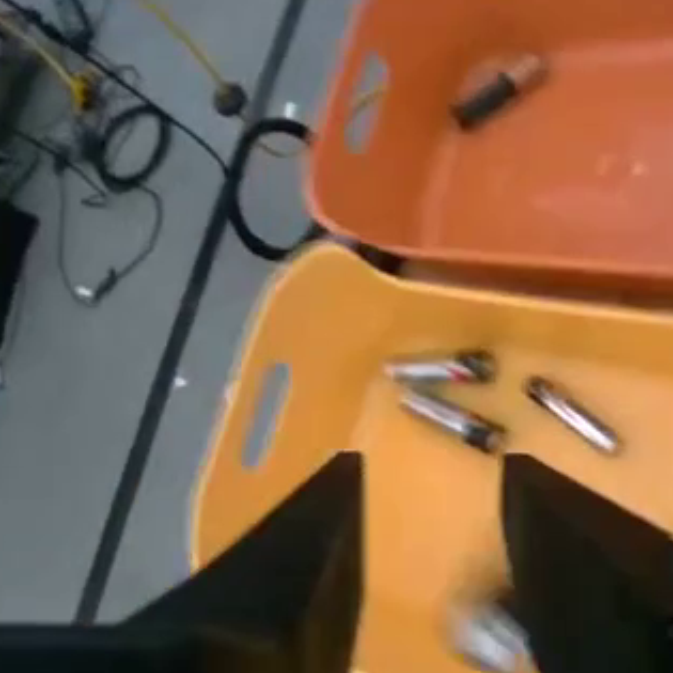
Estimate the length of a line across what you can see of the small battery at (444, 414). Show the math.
Real span ≈ 5.1 cm
Edges: (401, 393), (503, 444)
Apparent span = √((503 − 401)² + (444 − 393)²) = 114 px
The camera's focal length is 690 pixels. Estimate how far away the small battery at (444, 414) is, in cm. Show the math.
Distance = focal length × real span ÷ apparent span = 690 × 5.1 ÷ 114 = 30.9 cm
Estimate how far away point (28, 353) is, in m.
1.988
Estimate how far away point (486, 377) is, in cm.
29.1
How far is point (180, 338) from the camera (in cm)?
166.0
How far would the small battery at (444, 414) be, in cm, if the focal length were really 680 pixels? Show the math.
Distance = focal length × real span ÷ apparent span = 680 × 5.1 ÷ 114 = 30.4 cm
